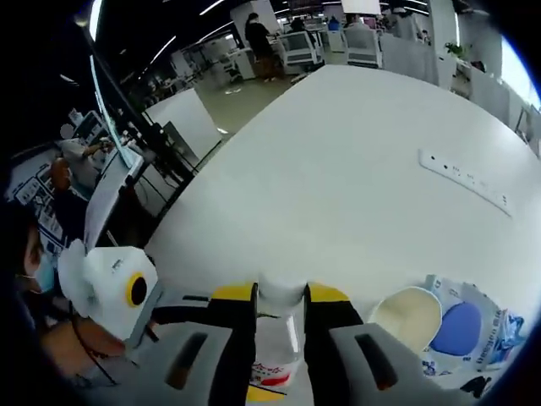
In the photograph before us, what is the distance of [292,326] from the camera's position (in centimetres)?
18.7

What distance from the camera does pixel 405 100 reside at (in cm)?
36.8

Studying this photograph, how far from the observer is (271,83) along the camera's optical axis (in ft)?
8.798

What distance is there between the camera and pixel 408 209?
0.722ft

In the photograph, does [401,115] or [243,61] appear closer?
[401,115]

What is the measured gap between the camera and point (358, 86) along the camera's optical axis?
1.503 feet

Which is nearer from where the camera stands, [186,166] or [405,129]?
[405,129]

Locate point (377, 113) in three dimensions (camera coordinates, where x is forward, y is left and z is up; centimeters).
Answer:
(35.7, -25.1, 23.2)

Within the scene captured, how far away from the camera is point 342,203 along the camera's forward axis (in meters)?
0.261

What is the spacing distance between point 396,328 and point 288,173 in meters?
0.304

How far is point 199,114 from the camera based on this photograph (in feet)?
4.982

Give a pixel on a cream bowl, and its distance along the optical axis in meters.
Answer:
(408, 319), 0.140 meters

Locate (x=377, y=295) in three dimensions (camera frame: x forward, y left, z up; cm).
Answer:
(17.7, -12.3, -11.2)

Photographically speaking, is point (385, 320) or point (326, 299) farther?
point (385, 320)

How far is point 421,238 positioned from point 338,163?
0.629ft

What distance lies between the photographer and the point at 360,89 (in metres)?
0.446

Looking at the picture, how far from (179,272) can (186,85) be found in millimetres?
5771

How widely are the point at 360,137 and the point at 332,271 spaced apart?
274mm

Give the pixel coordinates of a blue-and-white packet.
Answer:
(473, 334)
